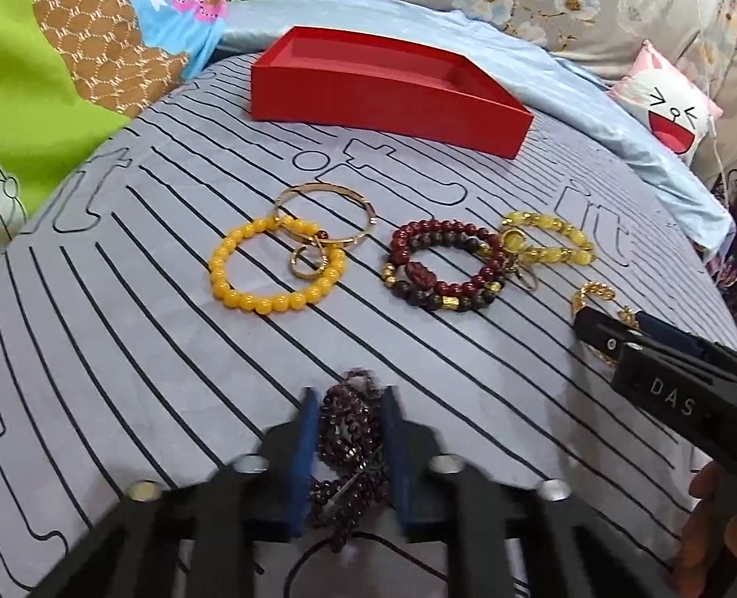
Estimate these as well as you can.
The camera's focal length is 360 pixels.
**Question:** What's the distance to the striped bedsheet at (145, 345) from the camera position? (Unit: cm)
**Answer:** Approximately 12.5 centimetres

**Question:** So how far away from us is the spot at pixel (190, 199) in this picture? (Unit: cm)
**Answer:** Approximately 18.3 centimetres

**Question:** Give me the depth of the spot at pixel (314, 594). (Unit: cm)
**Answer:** Approximately 8.3 centimetres

